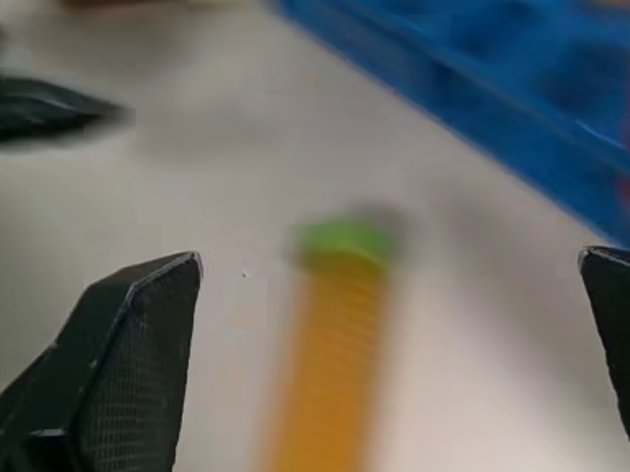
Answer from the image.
the surface at (x=527, y=459) camera distance: 181 mm
the surface at (x=348, y=390) z distance from camera: 196 mm
the surface at (x=258, y=130) distance to camera: 271 mm
the surface at (x=443, y=30) depth estimate: 209 mm
true distance the surface at (x=348, y=390) to the surface at (x=432, y=318): 37 mm
